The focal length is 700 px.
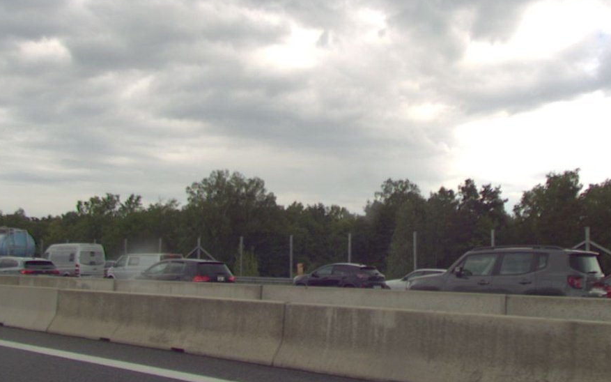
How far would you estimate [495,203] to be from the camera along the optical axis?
76.1 meters

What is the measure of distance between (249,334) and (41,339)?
16.6ft

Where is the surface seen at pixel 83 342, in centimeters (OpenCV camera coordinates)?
(-376, 251, 1179)

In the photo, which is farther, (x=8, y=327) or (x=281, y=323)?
(x=8, y=327)

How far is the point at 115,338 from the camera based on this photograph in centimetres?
1123

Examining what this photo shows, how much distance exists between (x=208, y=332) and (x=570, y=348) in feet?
17.2

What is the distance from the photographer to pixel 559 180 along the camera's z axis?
74.4 metres

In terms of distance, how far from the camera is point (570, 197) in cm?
6829

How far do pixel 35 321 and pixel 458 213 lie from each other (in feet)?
208

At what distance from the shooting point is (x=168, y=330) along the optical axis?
34.5ft

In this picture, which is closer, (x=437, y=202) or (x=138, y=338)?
(x=138, y=338)

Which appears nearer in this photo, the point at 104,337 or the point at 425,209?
the point at 104,337

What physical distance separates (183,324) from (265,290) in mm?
5192

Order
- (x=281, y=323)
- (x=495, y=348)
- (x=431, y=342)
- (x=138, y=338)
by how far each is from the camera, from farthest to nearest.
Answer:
(x=138, y=338)
(x=281, y=323)
(x=431, y=342)
(x=495, y=348)

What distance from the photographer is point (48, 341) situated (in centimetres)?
1194

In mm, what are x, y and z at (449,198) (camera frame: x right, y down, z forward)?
(15581, 799, 74649)

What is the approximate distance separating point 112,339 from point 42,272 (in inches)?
695

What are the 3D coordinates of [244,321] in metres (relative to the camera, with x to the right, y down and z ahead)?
(-0.82, 1.72, 9.35)

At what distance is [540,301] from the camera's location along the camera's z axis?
36.1 ft

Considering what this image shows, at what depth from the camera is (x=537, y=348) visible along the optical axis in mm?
6526

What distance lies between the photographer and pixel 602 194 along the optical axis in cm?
7345

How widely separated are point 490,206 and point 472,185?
3288mm

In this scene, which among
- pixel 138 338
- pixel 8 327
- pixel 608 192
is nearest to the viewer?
pixel 138 338
